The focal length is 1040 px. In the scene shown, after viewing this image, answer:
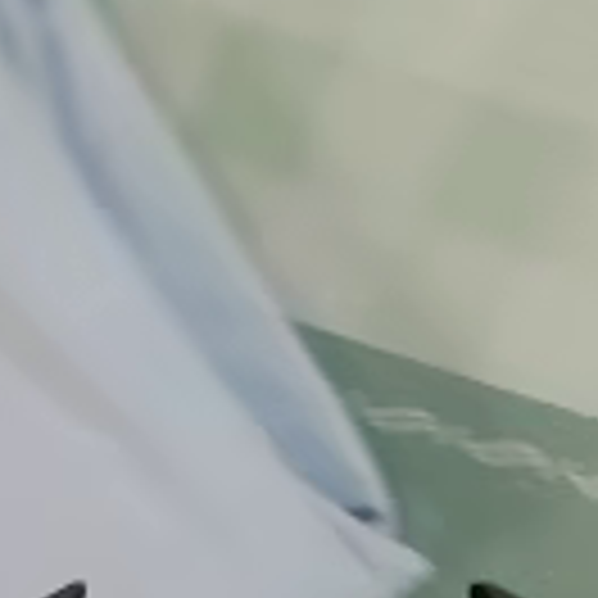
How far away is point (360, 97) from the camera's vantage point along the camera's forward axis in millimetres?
329

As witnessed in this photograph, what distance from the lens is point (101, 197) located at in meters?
0.347

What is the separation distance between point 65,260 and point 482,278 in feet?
0.451

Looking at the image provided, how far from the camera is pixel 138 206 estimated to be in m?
0.345

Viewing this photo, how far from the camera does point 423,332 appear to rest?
330mm

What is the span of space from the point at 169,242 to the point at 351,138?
68mm

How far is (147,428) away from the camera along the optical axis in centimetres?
34.6

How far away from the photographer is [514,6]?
316 mm

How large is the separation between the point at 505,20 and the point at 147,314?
0.143 meters

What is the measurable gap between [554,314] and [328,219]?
0.076m

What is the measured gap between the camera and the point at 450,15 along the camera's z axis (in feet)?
1.052

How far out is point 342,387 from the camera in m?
0.336

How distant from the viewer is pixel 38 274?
35.1 centimetres

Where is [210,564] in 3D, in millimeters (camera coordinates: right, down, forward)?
(-30, 90, 345)

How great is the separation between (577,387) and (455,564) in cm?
6.9

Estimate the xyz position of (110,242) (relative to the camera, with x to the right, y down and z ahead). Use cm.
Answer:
(-6.2, -1.9, 34.7)

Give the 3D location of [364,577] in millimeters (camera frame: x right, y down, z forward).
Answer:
(22, 92, 337)

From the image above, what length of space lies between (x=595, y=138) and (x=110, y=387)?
17.2 centimetres
